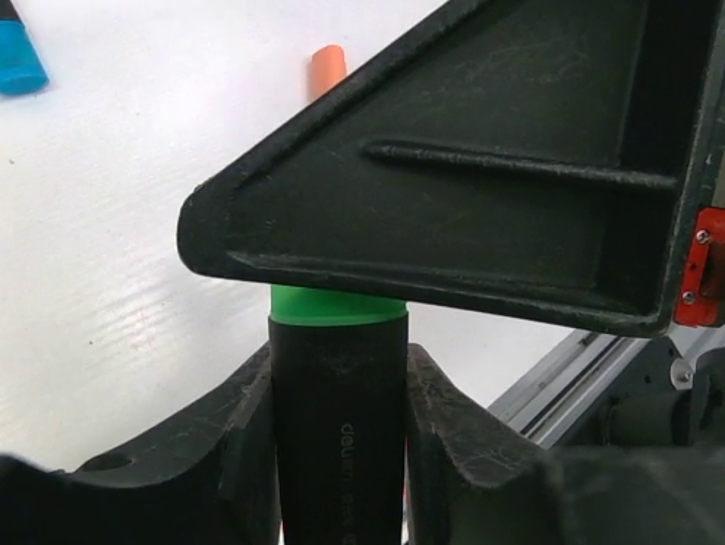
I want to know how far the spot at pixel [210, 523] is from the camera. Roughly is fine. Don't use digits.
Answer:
Seven centimetres
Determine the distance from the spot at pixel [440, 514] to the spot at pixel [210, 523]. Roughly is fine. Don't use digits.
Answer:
Three centimetres
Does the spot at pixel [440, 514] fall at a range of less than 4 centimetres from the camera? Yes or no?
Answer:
No
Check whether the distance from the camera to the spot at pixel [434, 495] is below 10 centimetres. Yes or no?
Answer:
Yes
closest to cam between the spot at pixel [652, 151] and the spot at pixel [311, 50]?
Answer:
The spot at pixel [652, 151]
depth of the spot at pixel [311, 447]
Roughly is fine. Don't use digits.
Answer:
Eleven centimetres
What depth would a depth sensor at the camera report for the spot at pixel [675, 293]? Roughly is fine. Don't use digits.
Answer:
Nine centimetres
